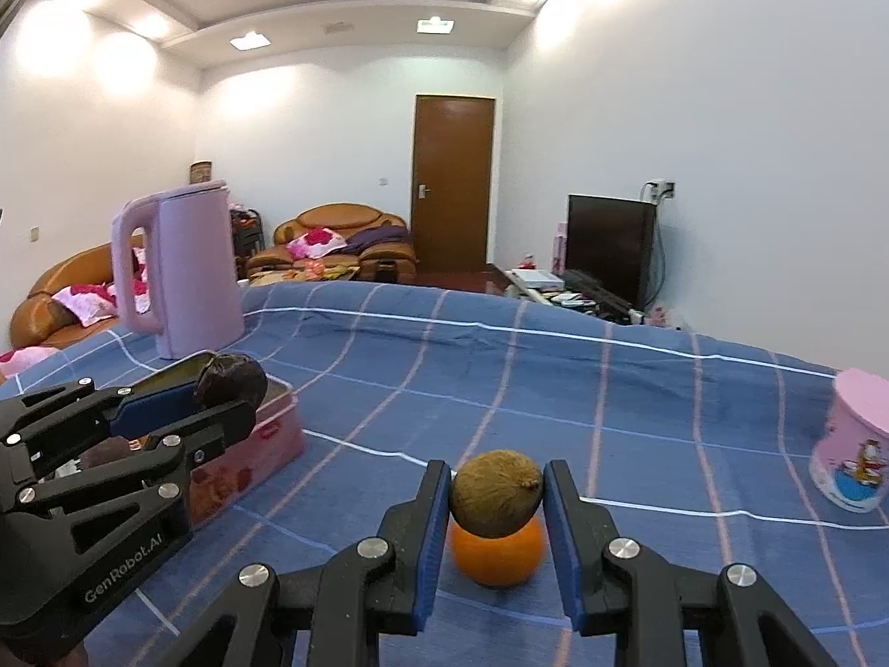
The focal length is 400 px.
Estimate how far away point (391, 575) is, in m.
0.072
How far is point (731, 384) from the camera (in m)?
0.318
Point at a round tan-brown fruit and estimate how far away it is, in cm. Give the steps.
Location: (497, 491)
Edges: (496, 450), (496, 538)
Apparent span = 538 − 450 = 88 px
Real span ≈ 2.6 cm
Depth = focal length × real span ÷ apparent span = 400 × 2.6 ÷ 88 = 11.8 cm
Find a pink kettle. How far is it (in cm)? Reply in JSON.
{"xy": [195, 312], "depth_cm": 39.0}
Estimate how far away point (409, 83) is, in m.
3.434
